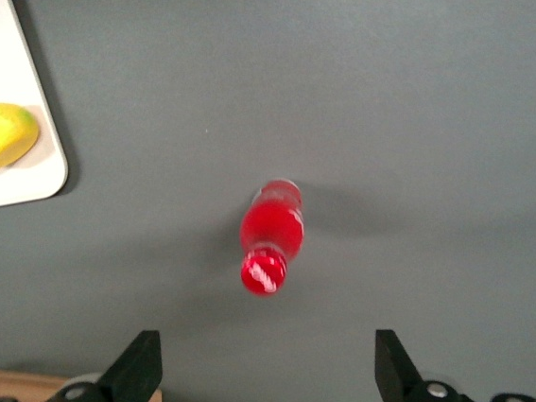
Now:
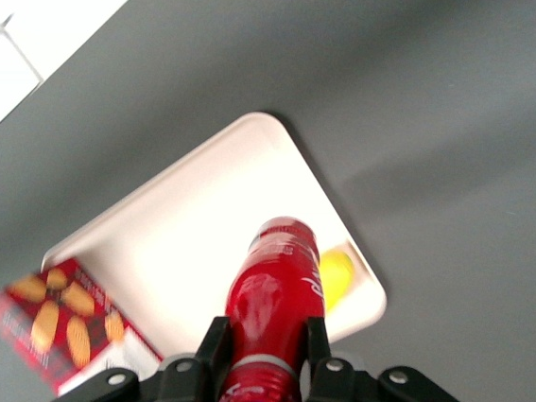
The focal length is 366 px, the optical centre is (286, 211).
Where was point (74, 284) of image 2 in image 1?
out of view
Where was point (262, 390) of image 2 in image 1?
moved
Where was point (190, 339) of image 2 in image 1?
out of view
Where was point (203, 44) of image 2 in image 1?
out of view
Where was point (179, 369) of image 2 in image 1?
on the gripper
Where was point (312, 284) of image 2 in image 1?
moved
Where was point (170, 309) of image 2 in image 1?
out of view
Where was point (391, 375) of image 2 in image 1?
on the gripper
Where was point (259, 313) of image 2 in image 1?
moved
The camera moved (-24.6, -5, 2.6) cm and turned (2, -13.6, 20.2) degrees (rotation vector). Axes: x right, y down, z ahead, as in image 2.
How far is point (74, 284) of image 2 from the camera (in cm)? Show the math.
Match in image 1: out of view, so can't triangulate
Depth by eye ~ 40.4 cm
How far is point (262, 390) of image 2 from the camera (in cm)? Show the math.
Match in image 1: it moved, so can't triangulate
Depth by eye ~ 10.9 cm
